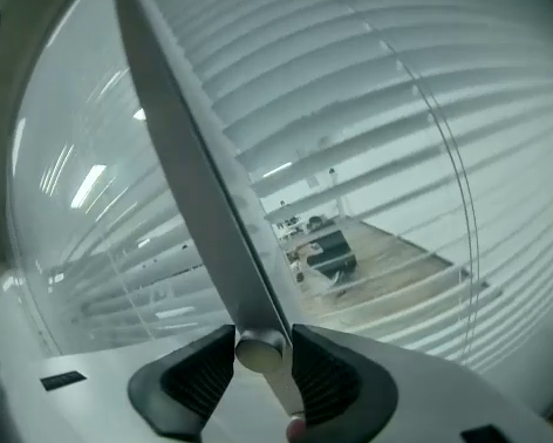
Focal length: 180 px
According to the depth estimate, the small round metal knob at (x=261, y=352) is 8.8cm from the camera.
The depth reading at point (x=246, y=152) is 11.1cm.
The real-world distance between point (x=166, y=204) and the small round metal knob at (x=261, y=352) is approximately 14.5cm.
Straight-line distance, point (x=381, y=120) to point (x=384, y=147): 1.7cm.
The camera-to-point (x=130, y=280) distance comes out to 16.5cm.
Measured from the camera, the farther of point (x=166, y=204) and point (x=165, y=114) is point (x=166, y=204).
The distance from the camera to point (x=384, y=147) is 10.3cm.
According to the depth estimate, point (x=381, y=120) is 9.7cm from the camera.
